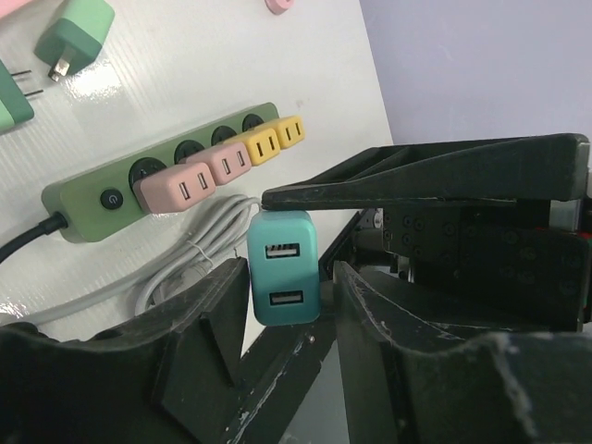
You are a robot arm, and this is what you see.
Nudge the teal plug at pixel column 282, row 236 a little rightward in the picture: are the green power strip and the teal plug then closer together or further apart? further apart
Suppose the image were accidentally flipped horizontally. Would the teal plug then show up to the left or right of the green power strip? left
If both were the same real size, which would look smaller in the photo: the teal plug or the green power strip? the green power strip
